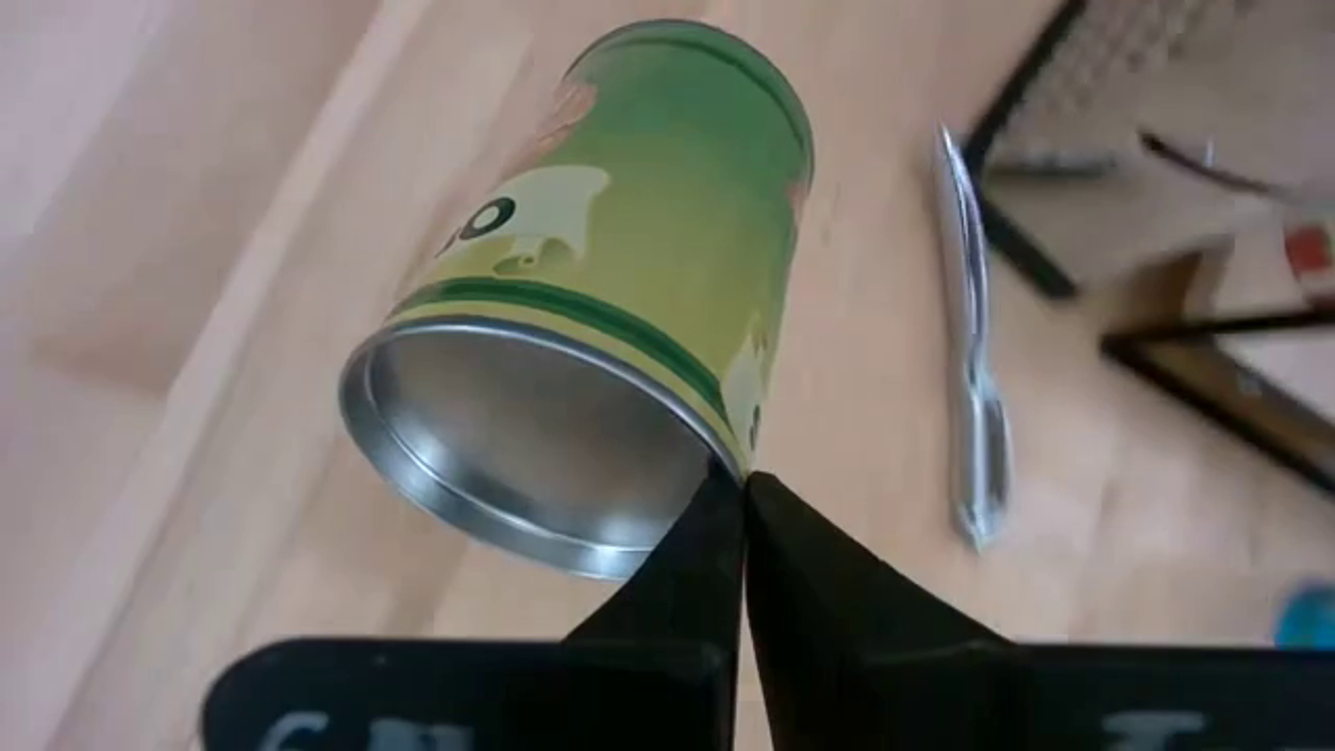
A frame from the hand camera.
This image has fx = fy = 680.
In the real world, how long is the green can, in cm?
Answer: 11.7 centimetres
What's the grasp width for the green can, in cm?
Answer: 5.9 centimetres
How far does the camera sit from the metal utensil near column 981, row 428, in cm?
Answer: 25.6 centimetres
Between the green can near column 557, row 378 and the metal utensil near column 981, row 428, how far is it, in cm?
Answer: 19.1 centimetres
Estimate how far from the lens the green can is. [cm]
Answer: 12.7 centimetres
